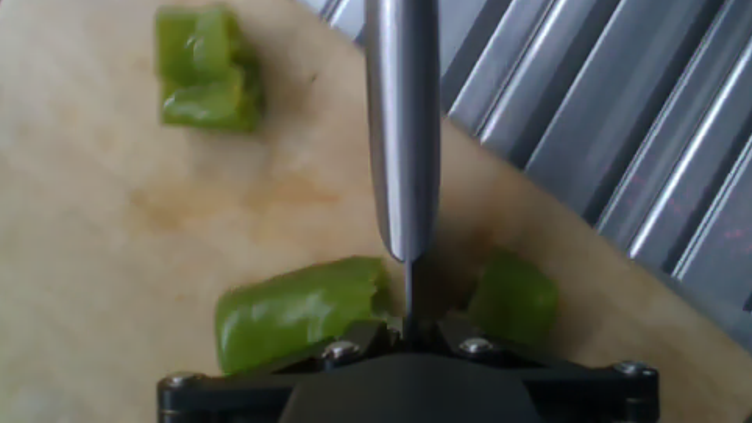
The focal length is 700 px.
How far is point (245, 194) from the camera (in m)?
0.276
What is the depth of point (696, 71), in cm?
29.9
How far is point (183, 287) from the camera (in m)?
0.276
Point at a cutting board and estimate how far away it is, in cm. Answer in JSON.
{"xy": [100, 217], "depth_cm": 27.6}
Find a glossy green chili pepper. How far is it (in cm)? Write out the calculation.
Pixel: (295, 311)
Edges: (217, 337), (387, 280)
Apparent span = √((387 − 217)² + (337 − 280)²) = 179 px
True span ≈ 6.0 cm
Distance from the camera = focal length × true span / apparent span = 700 × 6.0 / 179 = 23.5 cm
